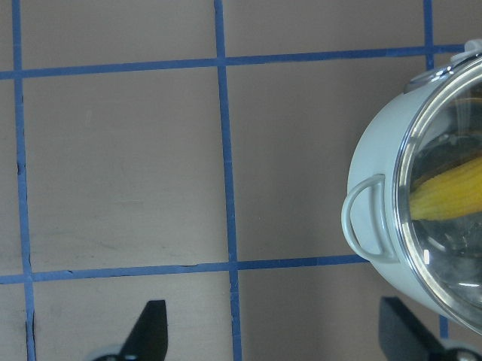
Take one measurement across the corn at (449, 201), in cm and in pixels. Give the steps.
True span ≈ 4.3 cm
Edges: (442, 173), (454, 217)
Apparent span = √((454 − 442)² + (217 − 173)²) = 46 px
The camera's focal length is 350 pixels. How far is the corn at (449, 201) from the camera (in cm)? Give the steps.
Depth = focal length × true span ÷ apparent span = 350 × 4.3 ÷ 46 = 32.7 cm
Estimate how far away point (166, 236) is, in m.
0.405
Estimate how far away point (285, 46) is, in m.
0.408
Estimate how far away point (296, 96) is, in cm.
40.7
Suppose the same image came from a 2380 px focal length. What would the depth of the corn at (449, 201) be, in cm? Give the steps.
Depth = focal length × true span ÷ apparent span = 2380 × 4.3 ÷ 46 = 222.5 cm
